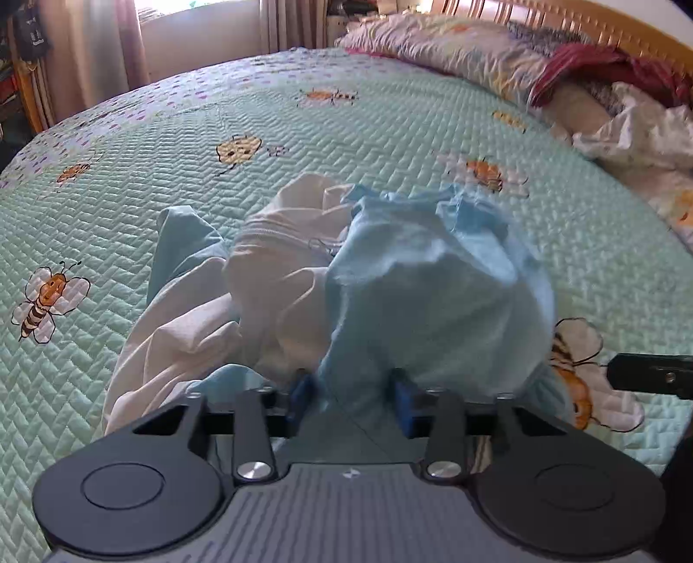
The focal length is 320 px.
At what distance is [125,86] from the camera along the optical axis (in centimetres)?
137.4

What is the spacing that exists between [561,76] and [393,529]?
0.889 metres

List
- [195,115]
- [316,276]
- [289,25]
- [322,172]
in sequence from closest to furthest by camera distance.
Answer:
1. [316,276]
2. [322,172]
3. [195,115]
4. [289,25]

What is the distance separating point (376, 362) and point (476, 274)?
9.2 cm

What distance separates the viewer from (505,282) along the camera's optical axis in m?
0.204

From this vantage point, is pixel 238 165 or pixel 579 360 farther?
pixel 238 165

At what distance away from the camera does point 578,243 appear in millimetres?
321

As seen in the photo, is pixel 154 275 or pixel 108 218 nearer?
pixel 154 275

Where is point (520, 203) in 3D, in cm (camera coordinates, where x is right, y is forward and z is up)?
(21.9, 36.5, 12.5)

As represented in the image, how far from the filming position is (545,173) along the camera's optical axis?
1.424ft

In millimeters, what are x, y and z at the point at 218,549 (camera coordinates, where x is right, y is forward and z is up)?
(-22, 39, -41)

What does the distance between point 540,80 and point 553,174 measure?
374mm

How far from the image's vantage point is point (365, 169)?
0.393 meters

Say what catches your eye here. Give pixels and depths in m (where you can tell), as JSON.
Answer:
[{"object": "bed", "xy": [390, 130], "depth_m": 0.488}, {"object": "crumpled garment", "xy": [390, 278]}]

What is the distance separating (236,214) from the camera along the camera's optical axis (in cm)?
32.8

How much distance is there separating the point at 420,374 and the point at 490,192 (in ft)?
1.022

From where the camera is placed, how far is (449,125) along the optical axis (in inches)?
20.52

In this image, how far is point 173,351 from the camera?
0.171 metres
